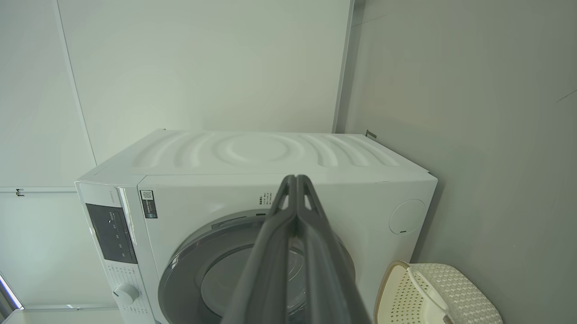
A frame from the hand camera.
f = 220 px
Give me the difference in range between the washing machine at (261, 153) and the spot at (384, 189), the first being farther. Give it in centimeters.
Answer:
12.7 centimeters
Give me the difference in range between the spot at (179, 144) and the spot at (193, 290), the first being farther. Give it in centimeters.
Answer:
11.4 centimeters
Give me the difference in range between the spot at (53, 11) and the spot at (382, 244), the first being farther. Give it in centimeters.
Answer:
17.9 centimeters
Give me the difference in range between the spot at (248, 78) and the spot at (421, 134), the first being farther. Give it in centimeters.
Answer:
31.4 centimeters
Distance, the washing machine at (261, 153) to the spot at (53, 11)? Give it in centimeters.
Answer:
95.5 centimeters
how far is the spot at (382, 244) from the spot at (384, 189) in real life
Give it in centimeters.
Answer:
15.5 centimeters
Distance between the spot at (193, 290) and the spot at (248, 78) please
Give it in centimeters.
Answer:
82.5 centimeters
